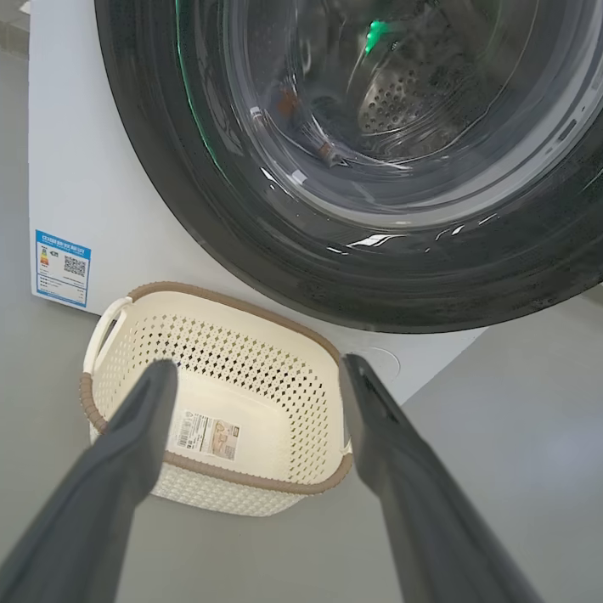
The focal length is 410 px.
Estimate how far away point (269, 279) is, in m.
0.406
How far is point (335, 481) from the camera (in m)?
0.391
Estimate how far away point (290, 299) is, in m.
0.407
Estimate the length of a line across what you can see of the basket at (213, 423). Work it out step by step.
True size ≈ 23.5 cm
Opposite edges: (190, 504), (249, 304)
Apparent size = sqrt((249 - 190)^2 + (504 - 304)^2) = 209 px
